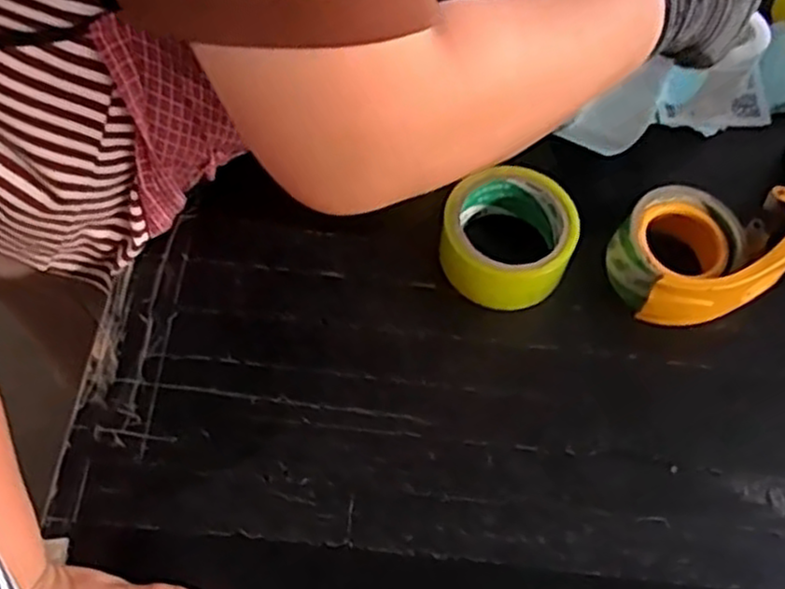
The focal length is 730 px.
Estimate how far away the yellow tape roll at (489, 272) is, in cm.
54.8
